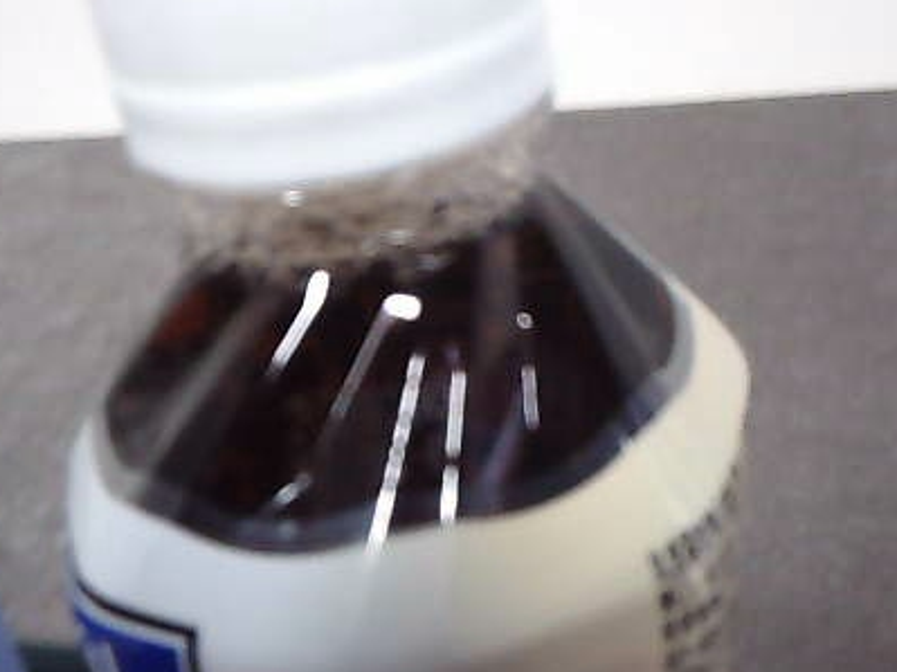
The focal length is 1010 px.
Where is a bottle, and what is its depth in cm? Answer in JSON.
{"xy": [401, 473], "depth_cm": 7.1}
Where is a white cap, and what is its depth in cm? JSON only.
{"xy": [306, 28], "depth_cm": 6.9}
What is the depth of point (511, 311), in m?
0.080
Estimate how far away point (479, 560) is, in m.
0.071
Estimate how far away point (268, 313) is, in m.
0.077
